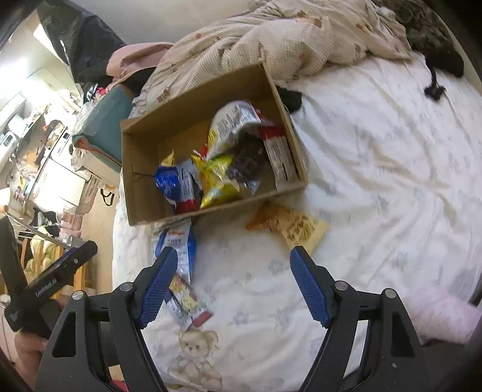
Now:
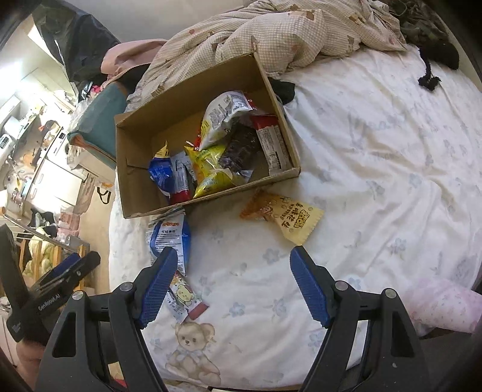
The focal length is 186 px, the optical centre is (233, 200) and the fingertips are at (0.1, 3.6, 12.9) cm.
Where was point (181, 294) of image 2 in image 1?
[185, 302]
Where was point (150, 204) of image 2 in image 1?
[155, 212]
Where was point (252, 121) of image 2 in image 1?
[259, 132]
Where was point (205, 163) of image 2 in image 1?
[212, 174]
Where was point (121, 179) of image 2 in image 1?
[127, 186]
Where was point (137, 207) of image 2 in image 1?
[142, 215]
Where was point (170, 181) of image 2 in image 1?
[177, 190]
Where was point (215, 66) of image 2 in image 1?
[222, 74]
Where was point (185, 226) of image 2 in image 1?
[191, 235]
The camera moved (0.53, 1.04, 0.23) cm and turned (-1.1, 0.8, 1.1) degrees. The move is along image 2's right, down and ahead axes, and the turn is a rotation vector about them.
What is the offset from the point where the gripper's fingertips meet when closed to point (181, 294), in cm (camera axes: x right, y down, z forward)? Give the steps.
Same point in image 1: (185, 302)
Lens distortion: too large to triangulate
Depth by eye: about 25.2 cm
Right of the camera: about -8.1 cm
Down from the camera: about 14.4 cm
From the fingertips = (right, down, depth) - fingertips = (-8.1, 14.4, 25.2) - (0.1, 3.6, 12.9) = (-8.2, 10.8, 12.3) cm
Would the fingertips close on that exact spot? no
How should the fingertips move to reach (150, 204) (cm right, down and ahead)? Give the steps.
Same point in image 1: (155, 212)
Lens distortion: small
With the camera's turn undone = (155, 212) rotated by (1.1, -0.8, -1.1) degrees = (152, 210)
Shift in y = 210 - 204 = 6 px, too small to triangulate
Depth by eye: about 33.6 cm
Right of the camera: about -16.1 cm
Down from the camera: about 0.8 cm
From the fingertips = (right, down, depth) - fingertips = (-16.1, 0.8, 33.6) - (0.1, 3.6, 12.9) = (-16.2, -2.8, 20.7) cm
Would the fingertips close on that exact spot? no
